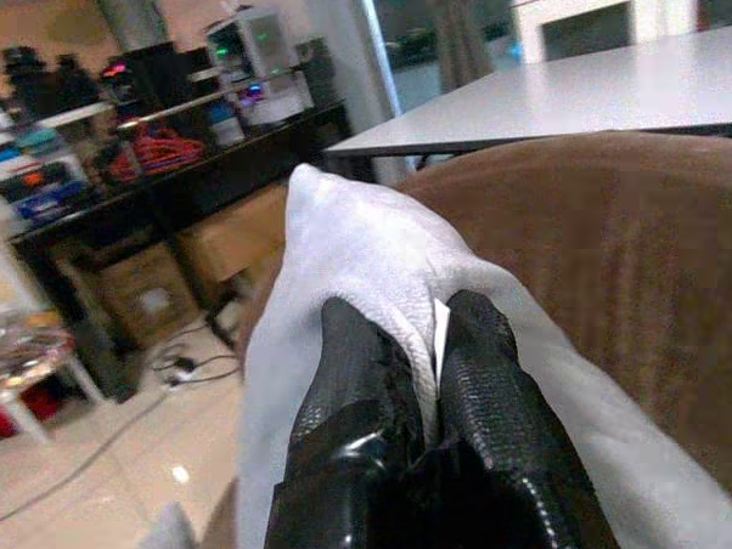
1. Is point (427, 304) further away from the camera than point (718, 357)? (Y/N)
N
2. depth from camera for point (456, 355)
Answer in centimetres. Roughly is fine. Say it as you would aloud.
Seven centimetres
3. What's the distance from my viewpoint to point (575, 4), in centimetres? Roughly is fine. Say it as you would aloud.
One hundred twenty-one centimetres
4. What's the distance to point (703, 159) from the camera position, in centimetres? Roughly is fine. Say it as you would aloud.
Forty-nine centimetres
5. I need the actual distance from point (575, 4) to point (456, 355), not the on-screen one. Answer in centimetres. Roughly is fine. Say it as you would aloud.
One hundred forty-three centimetres
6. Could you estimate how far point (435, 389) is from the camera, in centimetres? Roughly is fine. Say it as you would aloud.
Seven centimetres
